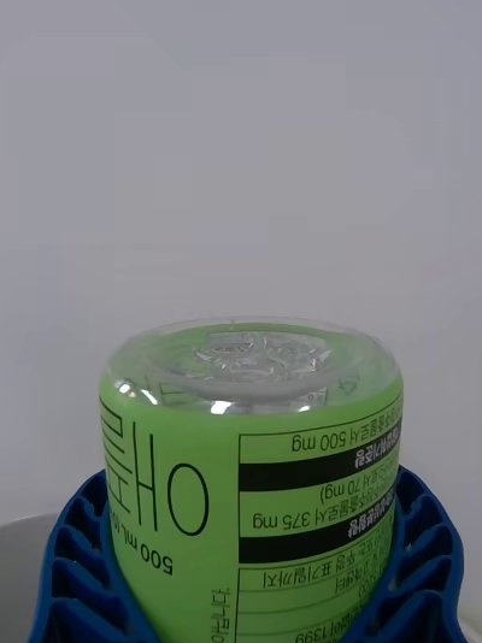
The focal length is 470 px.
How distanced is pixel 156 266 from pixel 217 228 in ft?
0.170

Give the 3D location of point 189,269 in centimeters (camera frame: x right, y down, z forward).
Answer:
(-3.5, -3.6, 32.2)

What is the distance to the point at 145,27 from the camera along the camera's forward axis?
0.305m

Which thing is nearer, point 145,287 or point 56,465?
point 145,287

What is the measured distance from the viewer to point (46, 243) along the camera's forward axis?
1.167ft

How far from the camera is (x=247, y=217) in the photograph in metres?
0.306

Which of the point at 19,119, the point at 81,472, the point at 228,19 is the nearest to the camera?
the point at 228,19

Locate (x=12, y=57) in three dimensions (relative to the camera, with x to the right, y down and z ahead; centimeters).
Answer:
(-16.5, -19.1, 33.5)

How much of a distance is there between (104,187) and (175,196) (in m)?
0.054

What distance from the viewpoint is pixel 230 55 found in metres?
0.291

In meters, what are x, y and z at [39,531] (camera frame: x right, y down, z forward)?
(-0.173, 0.180, 0.409)

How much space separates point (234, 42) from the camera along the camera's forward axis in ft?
0.950

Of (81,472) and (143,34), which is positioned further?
(81,472)

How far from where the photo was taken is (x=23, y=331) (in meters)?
0.384

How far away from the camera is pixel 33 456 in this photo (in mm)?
410

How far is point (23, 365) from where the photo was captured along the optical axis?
0.392m

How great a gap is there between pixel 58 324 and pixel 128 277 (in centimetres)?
7.9

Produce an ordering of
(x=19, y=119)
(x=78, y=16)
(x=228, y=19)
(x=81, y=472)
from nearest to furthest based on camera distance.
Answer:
(x=228, y=19) < (x=78, y=16) < (x=19, y=119) < (x=81, y=472)

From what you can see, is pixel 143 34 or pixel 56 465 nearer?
pixel 143 34

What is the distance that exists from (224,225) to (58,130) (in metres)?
0.140

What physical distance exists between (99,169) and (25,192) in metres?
0.069

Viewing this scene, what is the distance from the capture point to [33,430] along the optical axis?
405 mm

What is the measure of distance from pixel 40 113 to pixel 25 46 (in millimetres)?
48
